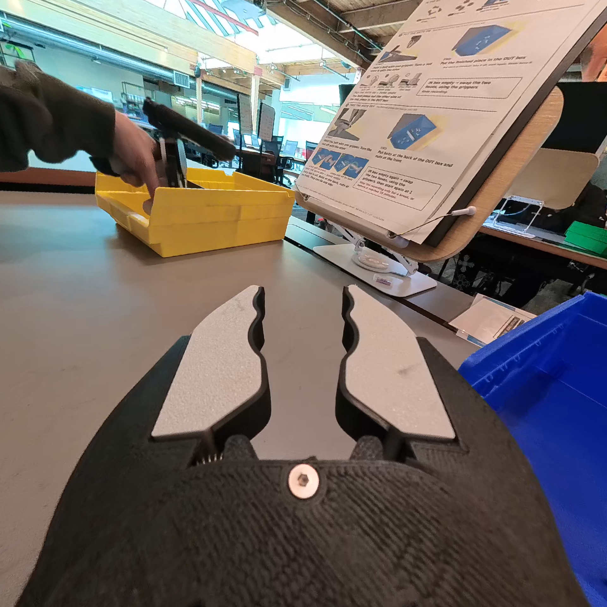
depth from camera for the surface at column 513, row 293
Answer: approx. 160.2 centimetres
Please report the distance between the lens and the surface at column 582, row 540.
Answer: approx. 15.7 centimetres
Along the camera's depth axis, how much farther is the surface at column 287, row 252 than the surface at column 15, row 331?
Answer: approx. 29.2 centimetres
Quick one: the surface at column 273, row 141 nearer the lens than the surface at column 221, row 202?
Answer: no
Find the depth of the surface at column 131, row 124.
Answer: approx. 34.9 centimetres
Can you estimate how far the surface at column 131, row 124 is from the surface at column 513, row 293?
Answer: approx. 200.5 centimetres
